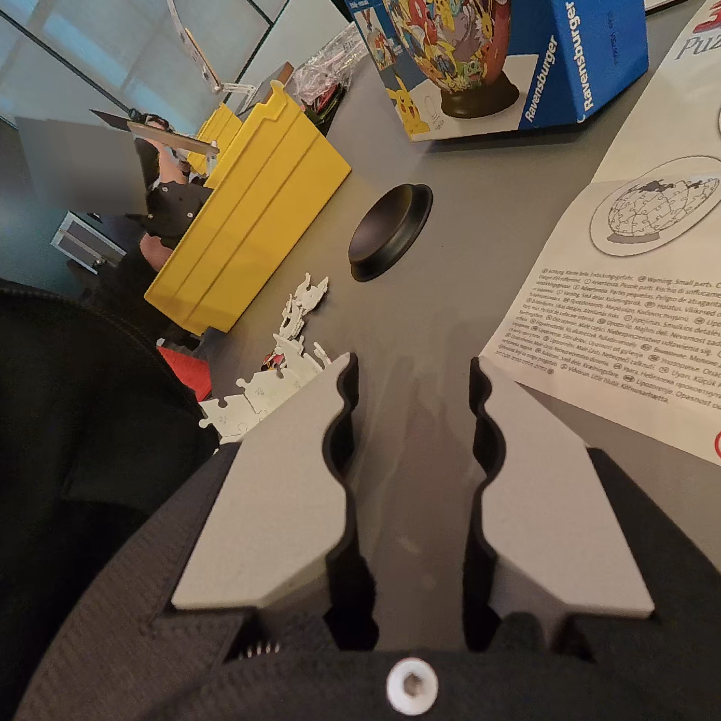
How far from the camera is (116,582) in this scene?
0.067 meters

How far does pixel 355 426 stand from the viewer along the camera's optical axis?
25.3 centimetres

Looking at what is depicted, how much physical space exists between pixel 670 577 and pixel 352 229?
0.402m

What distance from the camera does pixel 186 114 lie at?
15.370ft

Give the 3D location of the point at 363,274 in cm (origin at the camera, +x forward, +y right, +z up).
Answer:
(34.3, 0.7, 6.5)

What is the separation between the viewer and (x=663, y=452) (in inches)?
4.53

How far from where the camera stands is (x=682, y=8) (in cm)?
21.0

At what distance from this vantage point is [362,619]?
0.566 ft

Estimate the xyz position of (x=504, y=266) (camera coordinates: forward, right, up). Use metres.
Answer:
(0.218, 0.078, 0.048)

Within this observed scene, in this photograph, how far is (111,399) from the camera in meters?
0.306

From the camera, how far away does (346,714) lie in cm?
4.4

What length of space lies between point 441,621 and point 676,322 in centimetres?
13.6

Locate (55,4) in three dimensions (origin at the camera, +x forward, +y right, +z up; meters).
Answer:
(4.150, -2.448, 2.900)

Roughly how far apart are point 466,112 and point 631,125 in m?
0.114

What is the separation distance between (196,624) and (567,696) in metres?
0.050

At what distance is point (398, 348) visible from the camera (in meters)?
0.259

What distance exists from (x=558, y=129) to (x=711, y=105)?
0.283 ft
